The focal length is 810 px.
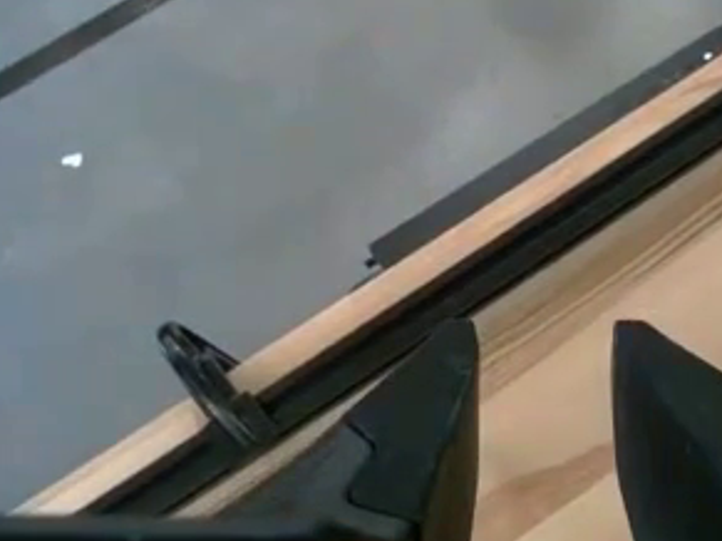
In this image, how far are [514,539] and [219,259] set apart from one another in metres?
1.207

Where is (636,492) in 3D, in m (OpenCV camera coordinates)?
(0.031, 0.025, 0.089)

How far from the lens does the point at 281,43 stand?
1661 millimetres

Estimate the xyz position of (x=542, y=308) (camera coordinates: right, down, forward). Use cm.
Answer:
(8.7, 1.8, 37.8)

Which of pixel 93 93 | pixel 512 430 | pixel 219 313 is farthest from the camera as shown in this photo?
pixel 93 93

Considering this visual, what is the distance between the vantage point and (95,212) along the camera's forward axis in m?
1.621

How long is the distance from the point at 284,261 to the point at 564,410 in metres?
1.128

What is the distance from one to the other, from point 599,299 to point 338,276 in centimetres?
105.7

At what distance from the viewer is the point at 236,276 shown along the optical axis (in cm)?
147.7

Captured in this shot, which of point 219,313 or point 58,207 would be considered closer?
point 219,313

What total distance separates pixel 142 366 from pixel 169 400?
0.088 metres

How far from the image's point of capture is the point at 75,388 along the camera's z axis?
1486mm

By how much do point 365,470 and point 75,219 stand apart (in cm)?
165.7

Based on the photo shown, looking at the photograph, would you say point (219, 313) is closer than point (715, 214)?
No

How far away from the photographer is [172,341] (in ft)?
1.253

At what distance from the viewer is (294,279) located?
4.727 feet

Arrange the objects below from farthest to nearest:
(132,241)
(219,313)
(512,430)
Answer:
1. (132,241)
2. (219,313)
3. (512,430)

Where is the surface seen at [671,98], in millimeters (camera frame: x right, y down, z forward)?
(159, -88, 392)

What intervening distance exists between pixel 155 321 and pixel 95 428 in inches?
7.84

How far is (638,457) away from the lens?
0.087 metres

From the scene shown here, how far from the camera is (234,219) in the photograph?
5.005 feet

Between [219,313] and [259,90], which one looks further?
[259,90]

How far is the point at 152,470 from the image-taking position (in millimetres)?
389
